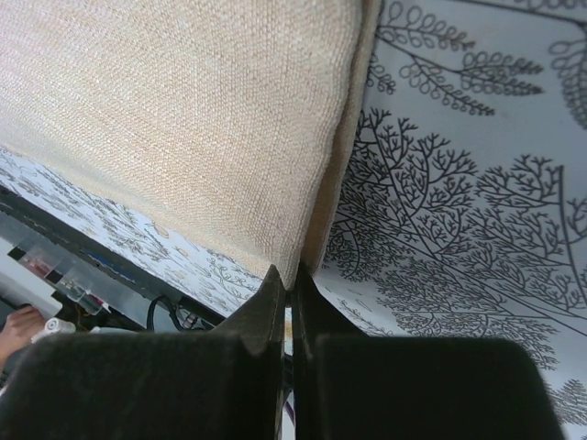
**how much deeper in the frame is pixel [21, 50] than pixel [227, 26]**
~4.3 cm

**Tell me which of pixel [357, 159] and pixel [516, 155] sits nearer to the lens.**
pixel [516, 155]

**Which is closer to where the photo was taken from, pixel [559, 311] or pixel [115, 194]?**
pixel [559, 311]

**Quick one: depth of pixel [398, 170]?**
~8.5 cm

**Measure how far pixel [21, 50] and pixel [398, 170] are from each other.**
~12.8 cm

